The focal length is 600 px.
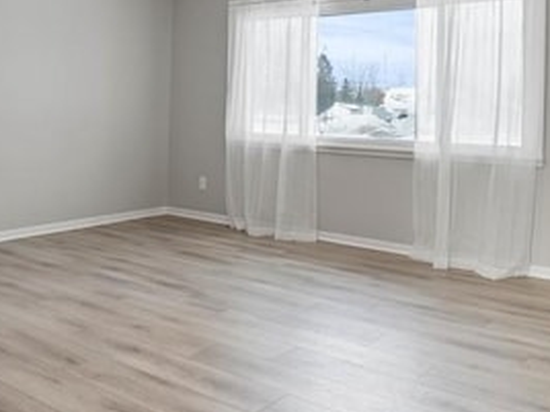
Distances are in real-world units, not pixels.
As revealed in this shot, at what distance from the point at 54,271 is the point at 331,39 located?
114 inches

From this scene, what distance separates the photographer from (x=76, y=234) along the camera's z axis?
568 cm

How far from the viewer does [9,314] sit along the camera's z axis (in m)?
3.60

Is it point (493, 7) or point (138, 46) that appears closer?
point (493, 7)

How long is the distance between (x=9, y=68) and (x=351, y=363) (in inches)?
157

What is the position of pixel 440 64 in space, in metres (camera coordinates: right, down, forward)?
(1.27, -1.09, 4.38)

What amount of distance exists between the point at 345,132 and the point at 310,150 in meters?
0.35

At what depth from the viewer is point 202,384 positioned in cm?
267

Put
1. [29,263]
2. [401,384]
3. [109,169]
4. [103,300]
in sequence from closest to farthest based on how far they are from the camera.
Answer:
[401,384], [103,300], [29,263], [109,169]

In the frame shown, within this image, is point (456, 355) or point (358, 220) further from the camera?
point (358, 220)

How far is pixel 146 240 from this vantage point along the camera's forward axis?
5411 mm

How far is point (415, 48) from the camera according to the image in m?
4.62

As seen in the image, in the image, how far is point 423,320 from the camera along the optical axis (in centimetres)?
336

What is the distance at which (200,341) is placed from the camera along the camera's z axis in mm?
3141

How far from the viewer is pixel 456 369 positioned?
2720 mm

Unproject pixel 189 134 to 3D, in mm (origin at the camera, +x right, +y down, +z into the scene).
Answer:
(-871, -783, 6432)

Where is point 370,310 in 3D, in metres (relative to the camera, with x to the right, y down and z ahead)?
(0.57, 0.59, 3.55)

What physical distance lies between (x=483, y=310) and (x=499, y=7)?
84.7 inches

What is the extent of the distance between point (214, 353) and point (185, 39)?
4.20m

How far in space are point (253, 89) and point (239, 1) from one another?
89 centimetres

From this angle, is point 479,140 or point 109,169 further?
point 109,169

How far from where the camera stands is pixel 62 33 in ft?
18.1

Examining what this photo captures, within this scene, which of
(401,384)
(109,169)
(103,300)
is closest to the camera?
(401,384)
